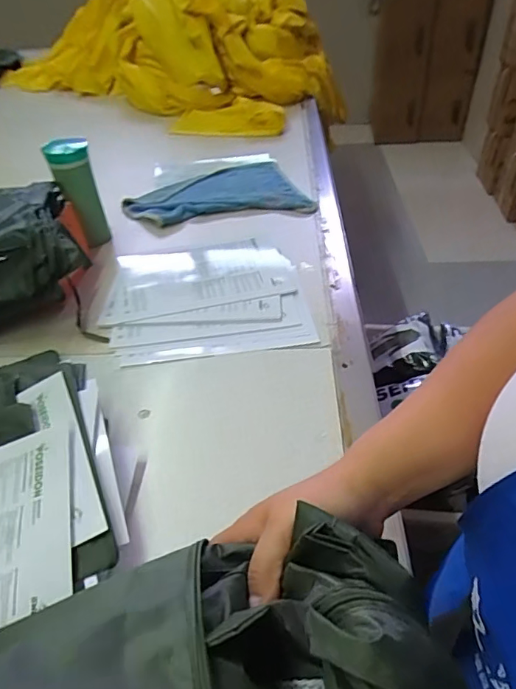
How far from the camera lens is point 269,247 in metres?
0.977

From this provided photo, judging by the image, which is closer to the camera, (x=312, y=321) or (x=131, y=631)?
(x=131, y=631)

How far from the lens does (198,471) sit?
1.819 ft

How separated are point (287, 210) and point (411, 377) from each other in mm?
483

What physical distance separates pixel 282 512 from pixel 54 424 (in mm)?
331

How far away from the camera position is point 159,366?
675 millimetres

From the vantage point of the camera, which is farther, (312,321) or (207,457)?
(312,321)

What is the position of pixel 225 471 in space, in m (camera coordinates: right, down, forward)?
(-0.037, 0.146, 0.554)

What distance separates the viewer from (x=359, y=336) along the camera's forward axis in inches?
27.74

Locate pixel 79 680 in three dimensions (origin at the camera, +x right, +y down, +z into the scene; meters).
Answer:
(-0.072, 0.136, 0.196)

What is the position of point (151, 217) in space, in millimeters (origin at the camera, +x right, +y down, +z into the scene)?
(-217, -259, 984)

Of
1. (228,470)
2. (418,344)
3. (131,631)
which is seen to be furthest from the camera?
(418,344)

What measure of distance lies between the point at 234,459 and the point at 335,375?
18.4 cm

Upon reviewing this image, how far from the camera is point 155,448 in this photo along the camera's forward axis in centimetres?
57.3

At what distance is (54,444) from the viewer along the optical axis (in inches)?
19.74

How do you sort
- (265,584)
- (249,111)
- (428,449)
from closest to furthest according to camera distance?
(265,584) → (428,449) → (249,111)

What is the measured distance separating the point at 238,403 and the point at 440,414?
13.46 inches

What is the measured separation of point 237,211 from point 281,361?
47.3 centimetres

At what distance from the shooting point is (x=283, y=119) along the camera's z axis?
156.5 centimetres

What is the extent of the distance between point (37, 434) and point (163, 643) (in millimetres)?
356

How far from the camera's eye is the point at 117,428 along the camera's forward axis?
0.587m

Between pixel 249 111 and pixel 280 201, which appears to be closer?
pixel 280 201

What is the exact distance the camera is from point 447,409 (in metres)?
0.322
